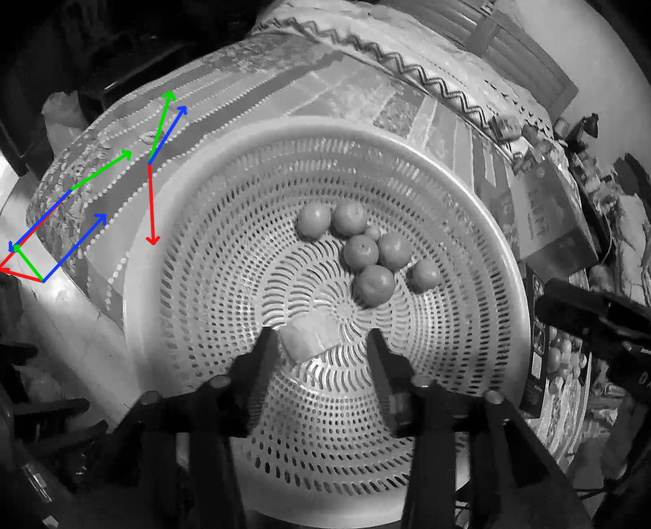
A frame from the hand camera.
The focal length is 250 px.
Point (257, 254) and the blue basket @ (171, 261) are 11.8 cm apart.
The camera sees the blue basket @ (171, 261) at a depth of 14.8 cm.
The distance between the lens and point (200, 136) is 29.3 cm.
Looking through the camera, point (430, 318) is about 28.8 cm away.
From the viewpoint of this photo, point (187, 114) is 30.3 cm away.
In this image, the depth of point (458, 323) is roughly 26.6 cm.
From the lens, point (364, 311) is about 26.9 cm away.
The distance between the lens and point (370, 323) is 26.6 cm.
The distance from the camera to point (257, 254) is 26.1 cm.
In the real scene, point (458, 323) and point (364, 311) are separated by 11.8 cm, point to point.
